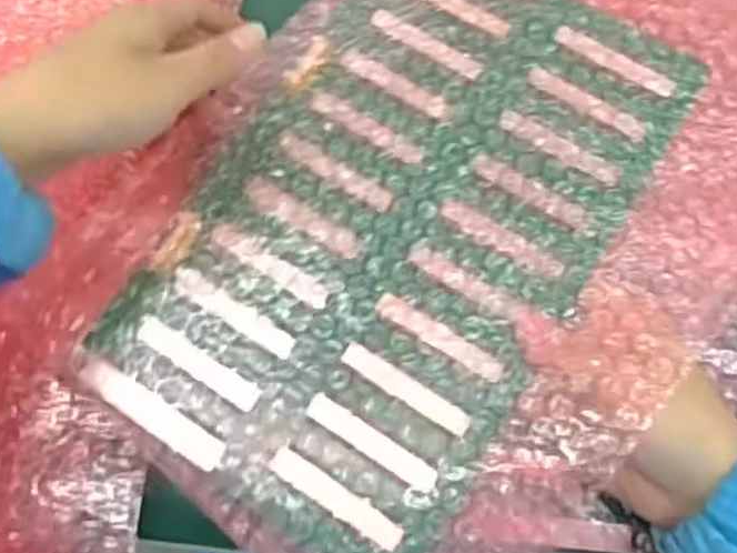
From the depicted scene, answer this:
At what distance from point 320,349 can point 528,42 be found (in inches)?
6.87

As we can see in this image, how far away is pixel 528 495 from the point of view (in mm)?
298

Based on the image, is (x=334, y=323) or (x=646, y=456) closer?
(x=646, y=456)

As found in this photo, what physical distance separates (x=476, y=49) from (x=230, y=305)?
166mm

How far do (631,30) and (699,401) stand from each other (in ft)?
0.584

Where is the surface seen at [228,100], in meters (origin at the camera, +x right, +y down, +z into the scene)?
(-0.065, -0.083, 0.371)

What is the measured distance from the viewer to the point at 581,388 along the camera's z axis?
0.997 feet

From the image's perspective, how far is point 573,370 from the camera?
30.8 centimetres

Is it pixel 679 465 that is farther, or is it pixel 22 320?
pixel 22 320

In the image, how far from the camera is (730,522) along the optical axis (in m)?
0.290

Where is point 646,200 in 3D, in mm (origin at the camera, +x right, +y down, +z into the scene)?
(122, -34, 345)

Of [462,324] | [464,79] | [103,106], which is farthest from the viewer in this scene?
[464,79]

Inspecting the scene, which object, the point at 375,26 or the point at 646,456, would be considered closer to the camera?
the point at 646,456

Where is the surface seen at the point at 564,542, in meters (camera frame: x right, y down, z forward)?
(0.086, 0.115, 0.351)

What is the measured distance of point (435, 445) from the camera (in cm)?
31.3

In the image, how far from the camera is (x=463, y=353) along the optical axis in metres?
0.329

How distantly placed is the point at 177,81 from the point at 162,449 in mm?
151

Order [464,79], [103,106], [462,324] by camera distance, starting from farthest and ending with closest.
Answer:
1. [464,79]
2. [462,324]
3. [103,106]

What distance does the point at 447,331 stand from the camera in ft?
1.097

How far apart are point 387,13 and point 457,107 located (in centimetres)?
6.1

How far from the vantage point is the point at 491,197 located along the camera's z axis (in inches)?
13.87

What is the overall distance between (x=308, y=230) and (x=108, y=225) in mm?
91

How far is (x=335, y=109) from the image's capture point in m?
0.365
